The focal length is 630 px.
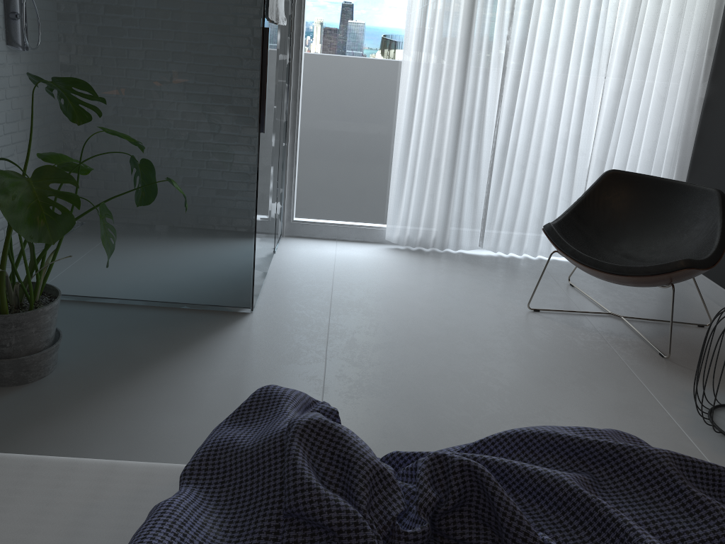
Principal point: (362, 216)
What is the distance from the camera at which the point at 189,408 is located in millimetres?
2121

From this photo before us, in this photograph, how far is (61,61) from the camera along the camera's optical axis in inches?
102

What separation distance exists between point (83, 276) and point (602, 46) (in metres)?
3.10

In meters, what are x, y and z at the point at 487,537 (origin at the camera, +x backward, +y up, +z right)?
(-0.90, -0.46, 0.18)

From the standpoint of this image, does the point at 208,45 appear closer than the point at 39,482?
No

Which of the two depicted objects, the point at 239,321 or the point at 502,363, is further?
the point at 239,321

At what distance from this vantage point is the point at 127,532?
3.34ft

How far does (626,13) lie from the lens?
12.1 feet

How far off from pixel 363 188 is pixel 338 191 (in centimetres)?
17

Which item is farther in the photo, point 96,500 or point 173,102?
point 173,102

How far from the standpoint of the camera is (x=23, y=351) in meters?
2.15

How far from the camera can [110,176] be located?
272 cm

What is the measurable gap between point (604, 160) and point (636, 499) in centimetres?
316

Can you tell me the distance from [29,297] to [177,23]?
121 centimetres

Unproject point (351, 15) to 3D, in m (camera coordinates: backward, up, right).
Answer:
(-3.75, 1.20, -0.07)

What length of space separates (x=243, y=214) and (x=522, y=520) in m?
2.09

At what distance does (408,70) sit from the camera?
3.75 metres

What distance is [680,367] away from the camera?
271cm

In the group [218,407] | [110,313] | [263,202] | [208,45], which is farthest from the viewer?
[263,202]

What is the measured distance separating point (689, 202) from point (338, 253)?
1945mm

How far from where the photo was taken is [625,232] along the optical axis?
331 cm

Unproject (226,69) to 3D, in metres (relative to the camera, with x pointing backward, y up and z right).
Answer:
(-2.60, 0.61, -0.57)

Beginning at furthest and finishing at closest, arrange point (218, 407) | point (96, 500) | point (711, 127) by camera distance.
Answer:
point (711, 127), point (218, 407), point (96, 500)
